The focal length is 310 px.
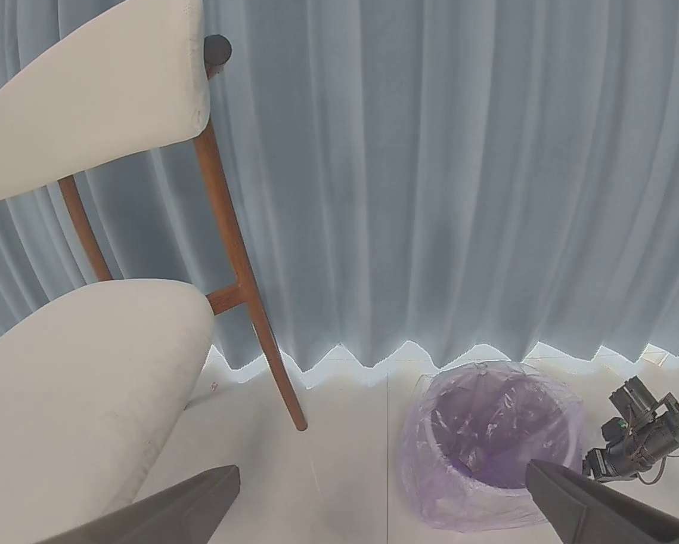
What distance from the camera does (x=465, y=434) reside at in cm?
45.6

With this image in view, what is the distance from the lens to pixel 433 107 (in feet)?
1.71

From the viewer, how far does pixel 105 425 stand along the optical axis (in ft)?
0.61

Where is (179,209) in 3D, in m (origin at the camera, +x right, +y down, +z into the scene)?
(-0.318, -0.130, 0.587)

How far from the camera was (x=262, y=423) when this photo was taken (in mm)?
680

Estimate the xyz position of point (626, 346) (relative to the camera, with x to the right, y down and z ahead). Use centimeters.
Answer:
(84.4, 19.6, 66.2)

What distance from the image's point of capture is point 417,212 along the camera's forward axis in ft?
2.11

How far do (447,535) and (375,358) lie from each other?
1.412 feet

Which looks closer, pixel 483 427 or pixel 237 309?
pixel 483 427

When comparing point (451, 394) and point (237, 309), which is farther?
point (237, 309)

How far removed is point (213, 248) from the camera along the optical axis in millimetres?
656

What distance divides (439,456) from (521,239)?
50.7cm

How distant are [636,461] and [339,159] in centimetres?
69.1

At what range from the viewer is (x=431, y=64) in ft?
1.60

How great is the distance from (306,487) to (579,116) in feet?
2.89

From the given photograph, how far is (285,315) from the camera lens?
0.70 meters

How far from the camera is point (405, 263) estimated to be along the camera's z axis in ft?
2.27

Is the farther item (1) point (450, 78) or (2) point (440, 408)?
(1) point (450, 78)

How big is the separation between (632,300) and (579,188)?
0.44 metres

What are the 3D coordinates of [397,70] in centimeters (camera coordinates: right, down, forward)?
(9.0, -34.4, 47.6)

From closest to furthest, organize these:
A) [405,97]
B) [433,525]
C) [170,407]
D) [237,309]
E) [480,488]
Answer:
[170,407] < [480,488] < [433,525] < [405,97] < [237,309]

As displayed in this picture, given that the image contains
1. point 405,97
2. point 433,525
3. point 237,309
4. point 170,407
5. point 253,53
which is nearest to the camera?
point 170,407

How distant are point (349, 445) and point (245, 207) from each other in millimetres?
539
